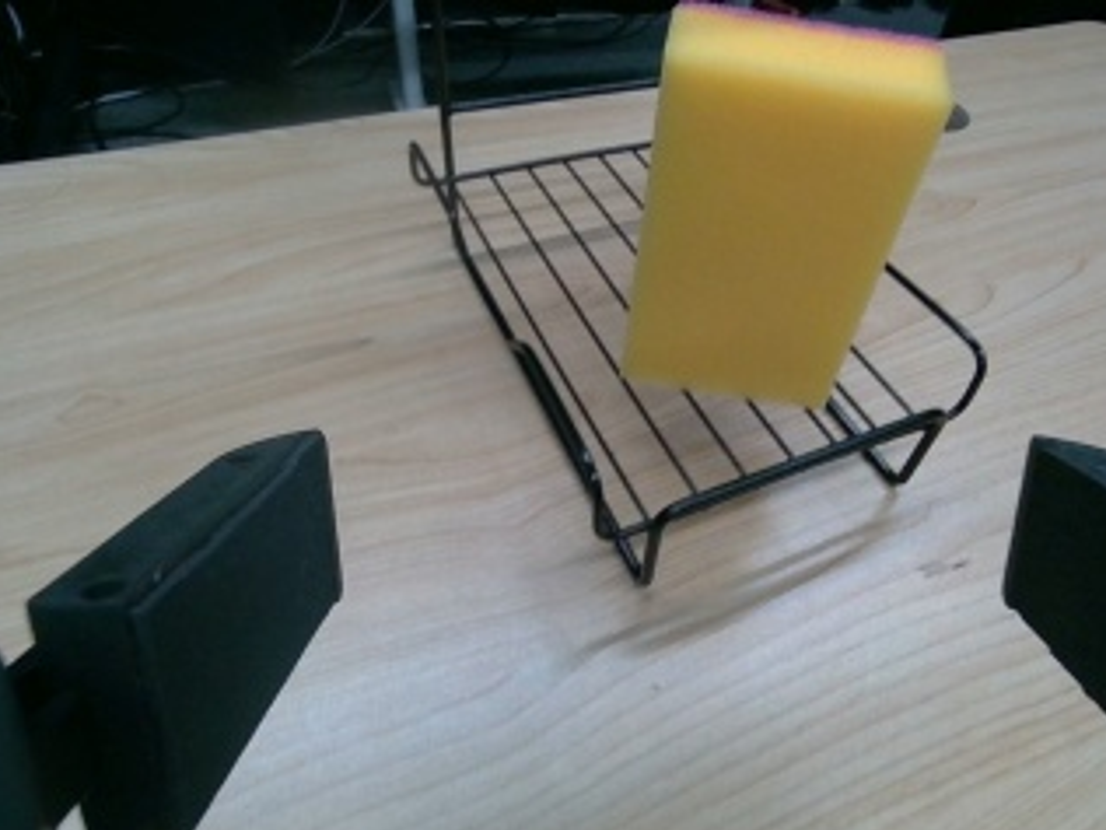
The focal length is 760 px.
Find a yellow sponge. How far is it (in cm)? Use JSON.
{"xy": [803, 113], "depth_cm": 18.3}
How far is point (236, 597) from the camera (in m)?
0.072
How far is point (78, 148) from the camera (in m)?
1.455
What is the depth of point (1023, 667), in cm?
23.8
